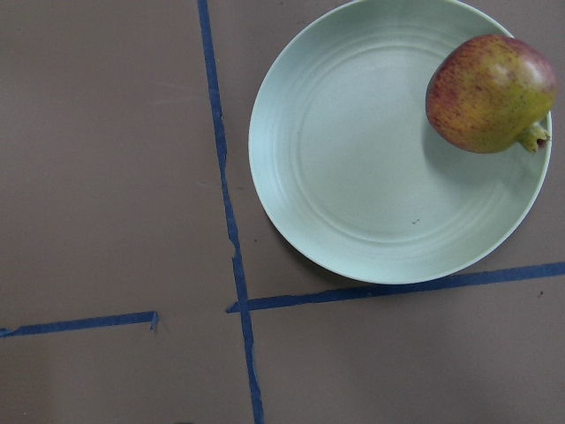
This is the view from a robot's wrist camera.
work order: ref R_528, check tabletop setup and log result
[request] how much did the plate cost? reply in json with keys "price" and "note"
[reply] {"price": null, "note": "can't tell the price from a photo"}
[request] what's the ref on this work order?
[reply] it's R_528
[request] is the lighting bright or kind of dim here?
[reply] it's fairly dim and flat, though things are still easy to make out.
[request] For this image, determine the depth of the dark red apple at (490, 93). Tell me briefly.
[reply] The dark red apple at (490, 93) is at a depth of 26.3 cm.
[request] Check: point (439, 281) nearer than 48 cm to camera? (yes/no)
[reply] yes
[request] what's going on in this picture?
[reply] a reddish-yellow fruit that looks like a pomegranate sits near the edge of a pale green plate, on a brownish surface marked with strips of blue tape.
